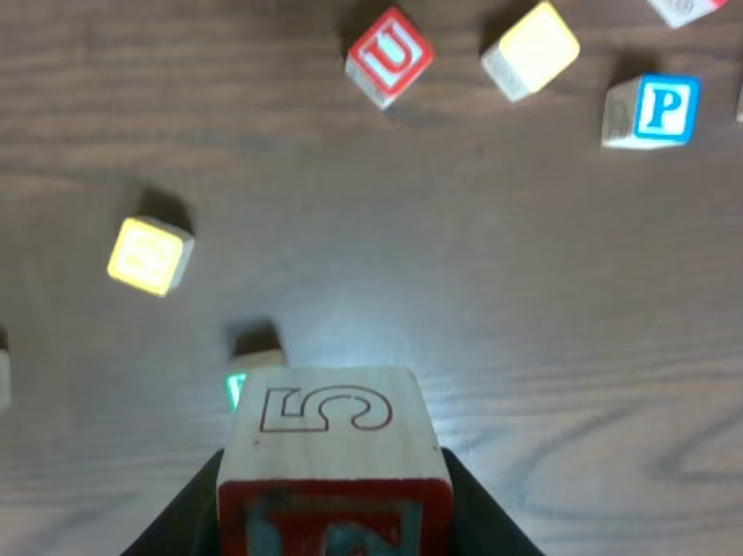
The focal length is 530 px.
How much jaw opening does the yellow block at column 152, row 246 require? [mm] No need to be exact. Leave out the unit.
35
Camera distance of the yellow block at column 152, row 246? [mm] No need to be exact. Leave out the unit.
258
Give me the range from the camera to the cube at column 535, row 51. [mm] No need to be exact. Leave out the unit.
245
